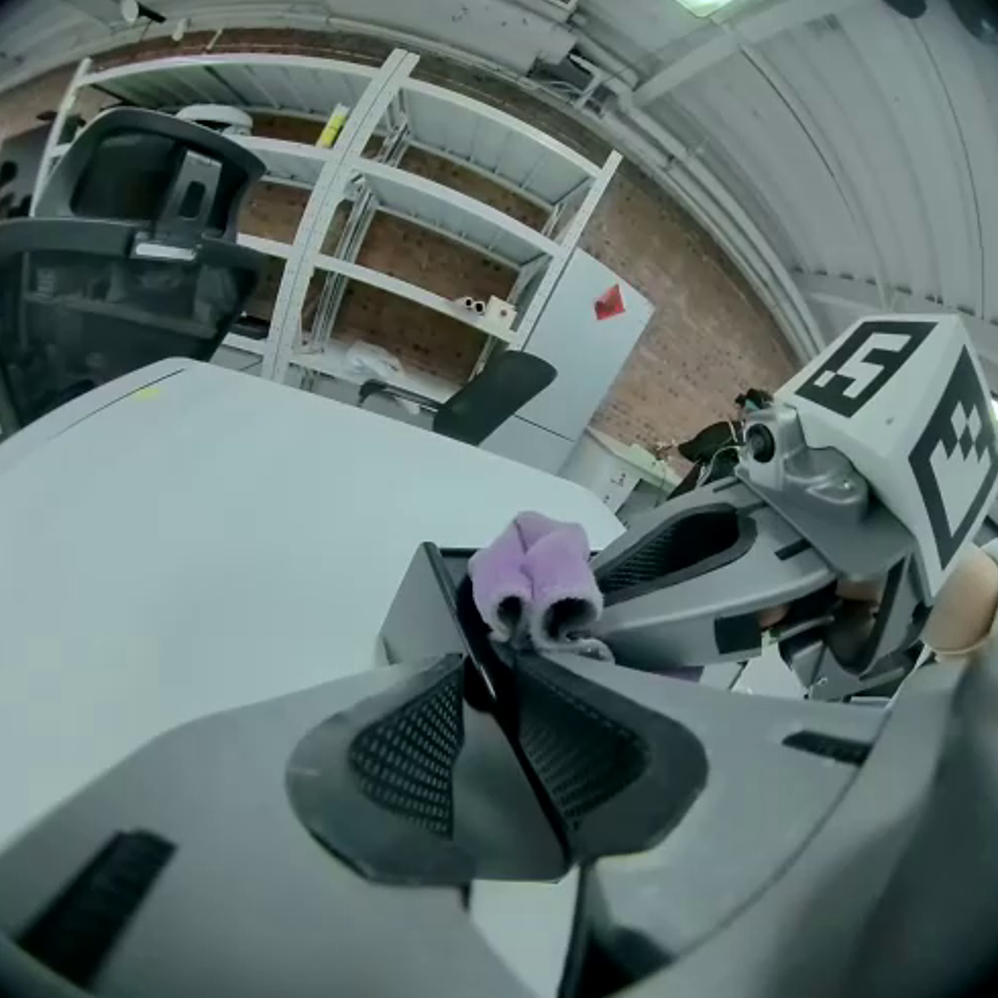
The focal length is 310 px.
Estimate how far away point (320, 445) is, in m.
0.33
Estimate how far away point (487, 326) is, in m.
1.24
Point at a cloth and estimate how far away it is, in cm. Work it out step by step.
Location: (536, 579)
Edge pixels: (477, 608), (596, 579)
Apparent size = sqrt((596 - 477)^2 + (608 - 579)^2) = 122 px
True size ≈ 4.1 cm
Distance = focal length * true size / apparent size = 310 * 4.1 / 122 = 10.4 cm
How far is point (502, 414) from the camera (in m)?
0.85
